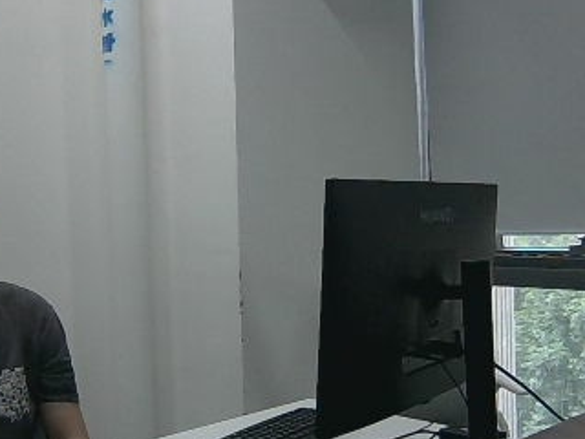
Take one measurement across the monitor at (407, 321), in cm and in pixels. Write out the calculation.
Real span ≈ 31.8 cm
Endpoints: (405, 410), (412, 181)
Apparent span = √((412 − 405)² + (410 − 181)²) = 229 px
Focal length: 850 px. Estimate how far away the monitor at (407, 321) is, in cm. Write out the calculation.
Distance = focal length × real span ÷ apparent span = 850 × 31.8 ÷ 229 = 118.0 cm
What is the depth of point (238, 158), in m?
2.463
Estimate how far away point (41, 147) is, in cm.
274.6
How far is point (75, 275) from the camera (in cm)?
282.1
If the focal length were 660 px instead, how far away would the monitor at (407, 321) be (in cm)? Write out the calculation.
Distance = focal length × real span ÷ apparent span = 660 × 31.8 ÷ 229 = 91.7 cm
